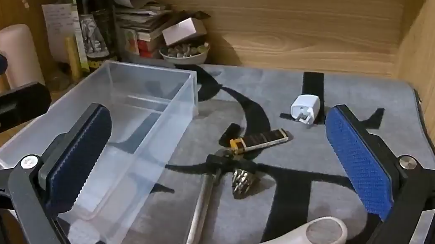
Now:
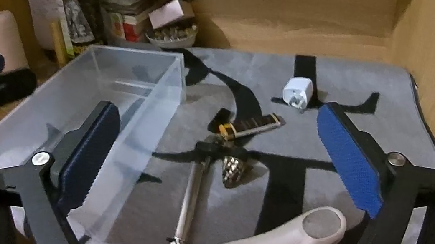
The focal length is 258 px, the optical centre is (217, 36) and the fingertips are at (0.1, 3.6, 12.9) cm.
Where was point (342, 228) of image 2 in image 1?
[343, 237]
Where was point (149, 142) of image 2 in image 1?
[162, 155]
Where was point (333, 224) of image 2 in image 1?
[335, 232]
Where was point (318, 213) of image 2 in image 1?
[321, 222]
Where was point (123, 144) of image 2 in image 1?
[139, 157]
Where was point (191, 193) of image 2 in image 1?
[202, 203]
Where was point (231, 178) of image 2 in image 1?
[240, 190]
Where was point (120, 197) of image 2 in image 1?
[134, 206]
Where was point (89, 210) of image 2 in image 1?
[103, 217]
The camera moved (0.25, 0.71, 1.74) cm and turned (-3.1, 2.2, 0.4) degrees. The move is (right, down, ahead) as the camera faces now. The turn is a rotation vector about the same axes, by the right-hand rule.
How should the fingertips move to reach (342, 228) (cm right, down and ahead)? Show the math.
Same point in image 1: (343, 237)
Lens distortion: too large to triangulate
Depth by eye: about 14.9 cm
Right of the camera: about 10.3 cm
Down from the camera: about 15.9 cm
From the fingertips = (right, down, depth) - fingertips = (10.3, 15.9, 14.9) - (0.1, 3.6, 12.9) = (10.2, 12.3, 2.0) cm
Is that point where the fingertips would close? no
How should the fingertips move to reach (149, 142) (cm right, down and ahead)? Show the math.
Same point in image 1: (162, 155)
Lens distortion: too large to triangulate
Depth by eye: about 27.5 cm
Right of the camera: about -7.9 cm
Down from the camera: about 12.4 cm
From the fingertips = (right, down, depth) - fingertips = (-7.9, 12.4, 27.5) - (0.1, 3.6, 12.9) = (-8.0, 8.8, 14.6) cm
Is that point where the fingertips would close? no
